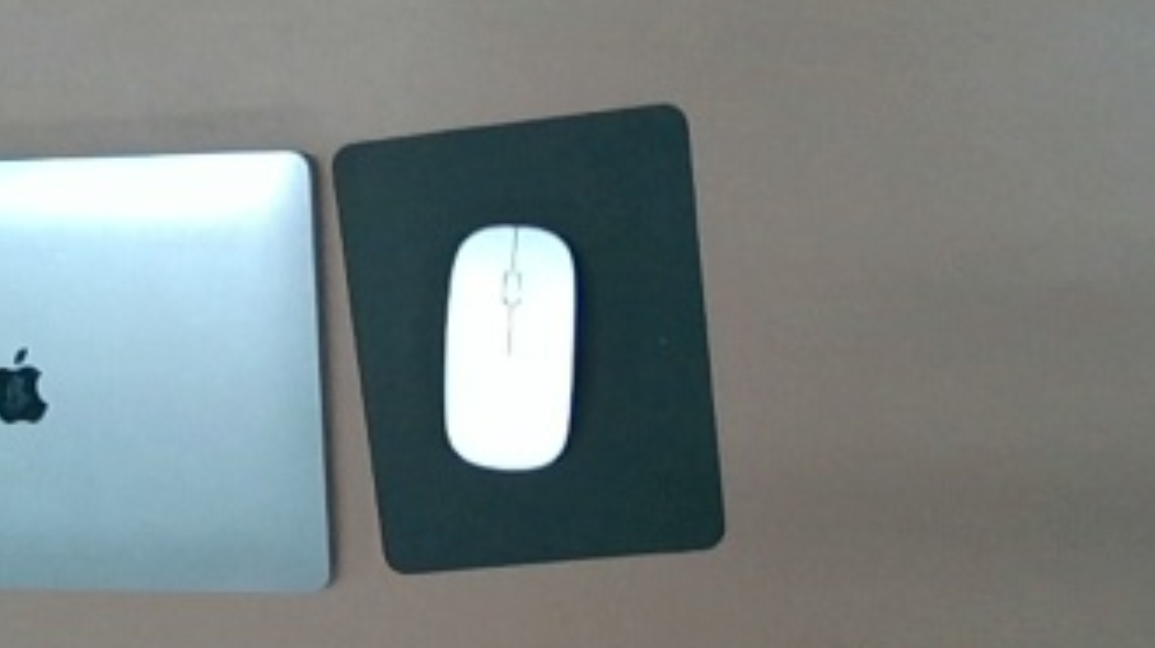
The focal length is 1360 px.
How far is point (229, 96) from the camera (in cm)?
63.4
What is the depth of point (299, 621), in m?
0.675
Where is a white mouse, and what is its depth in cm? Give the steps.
Pixel: (512, 295)
Edges: (511, 225), (511, 471)
Size in pixels = 471 - 225 = 246 px
True size ≈ 11.3 cm
Depth = focal length × true size / size in pixels = 1360 × 11.3 / 246 = 62.5 cm
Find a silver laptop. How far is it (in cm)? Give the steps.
Pixel: (15, 373)
Edges: (10, 164), (25, 587)
Size in pixels = √((25 - 10)² + (587 - 164)²) = 423 px
True size ≈ 21.0 cm
Depth = focal length × true size / size in pixels = 1360 × 21.0 / 423 = 67.5 cm
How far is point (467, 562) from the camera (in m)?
0.660
